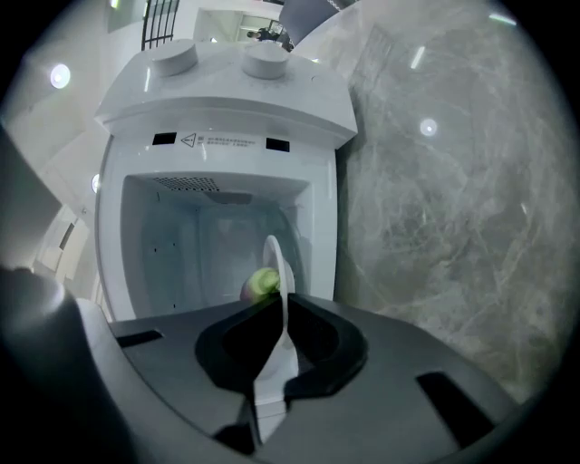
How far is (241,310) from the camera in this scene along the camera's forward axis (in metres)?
0.07

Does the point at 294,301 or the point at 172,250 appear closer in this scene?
the point at 294,301

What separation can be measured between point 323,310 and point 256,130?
0.15 m

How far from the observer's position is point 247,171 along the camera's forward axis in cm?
11.3

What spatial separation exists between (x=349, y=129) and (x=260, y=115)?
0.09 m

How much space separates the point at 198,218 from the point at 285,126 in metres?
0.31

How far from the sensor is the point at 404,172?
0.09 m

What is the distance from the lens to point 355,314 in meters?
0.07

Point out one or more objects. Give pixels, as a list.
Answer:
- eggplant (261, 284)
- white plate (277, 265)

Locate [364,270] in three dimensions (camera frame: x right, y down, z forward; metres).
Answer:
(0.079, 0.042, 0.131)

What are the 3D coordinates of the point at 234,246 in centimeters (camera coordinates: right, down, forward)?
(-15.0, 4.1, 35.7)

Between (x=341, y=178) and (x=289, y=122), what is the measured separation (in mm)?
92

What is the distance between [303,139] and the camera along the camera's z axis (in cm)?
12.4

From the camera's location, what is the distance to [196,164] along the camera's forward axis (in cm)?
9.5

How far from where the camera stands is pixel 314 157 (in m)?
0.13

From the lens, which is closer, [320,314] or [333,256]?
[320,314]

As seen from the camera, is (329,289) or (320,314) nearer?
(320,314)

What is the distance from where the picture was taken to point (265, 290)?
0.11m
